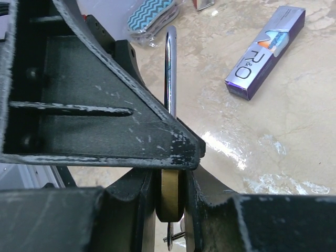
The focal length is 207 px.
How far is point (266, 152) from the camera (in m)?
0.339
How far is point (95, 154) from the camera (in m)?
0.091
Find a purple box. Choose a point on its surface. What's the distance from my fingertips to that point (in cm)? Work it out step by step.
Where the fingertips would meet: pixel (170, 154), depth ≈ 14.9 cm
Purple box: pixel (265, 52), depth ≈ 36.1 cm
Forward = object depth - fingertip depth = 36.1 - 14.9 = 21.2 cm
Right of the fingertips ≈ 16.6 cm
Down from the fingertips ≈ -15.3 cm
Straight-line distance = √(forward² + right² + down²) = √(21.2² + 16.6² + (-15.3)²) = 31.0 cm
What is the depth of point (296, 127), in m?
0.335
